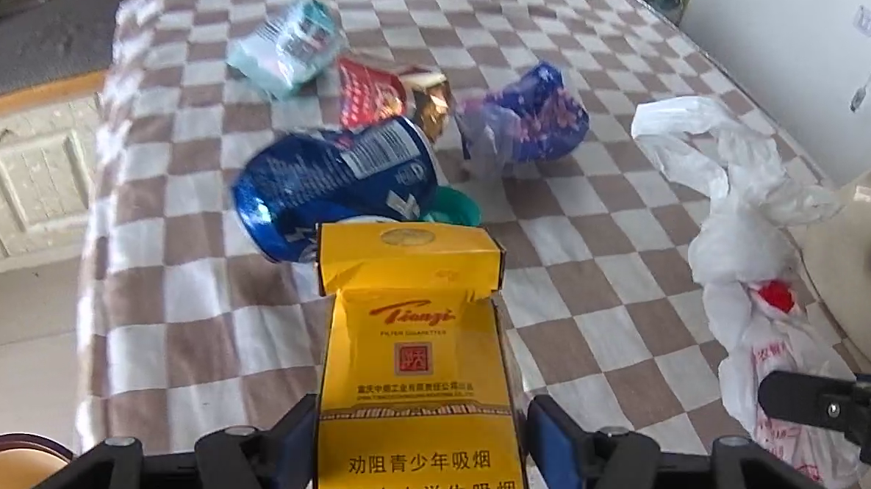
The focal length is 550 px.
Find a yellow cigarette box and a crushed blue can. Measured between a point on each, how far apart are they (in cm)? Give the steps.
Yellow cigarette box: pixel (419, 461), depth ≈ 12.7 cm
Crushed blue can: pixel (309, 179), depth ≈ 26.8 cm
Difference across the image ≈ 11.0 cm
Depth difference = 26.8 − 12.7 = 14.1 cm
Total distance = √(difference across the image² + depth difference²) = √(11.0² + 14.1²) = 17.9 cm
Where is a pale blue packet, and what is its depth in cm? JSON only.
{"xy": [296, 43], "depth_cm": 39.2}
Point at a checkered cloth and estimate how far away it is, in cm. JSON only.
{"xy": [198, 335], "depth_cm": 26.5}
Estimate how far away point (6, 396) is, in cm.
89.3
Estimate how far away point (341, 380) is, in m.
0.139
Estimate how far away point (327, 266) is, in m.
0.153
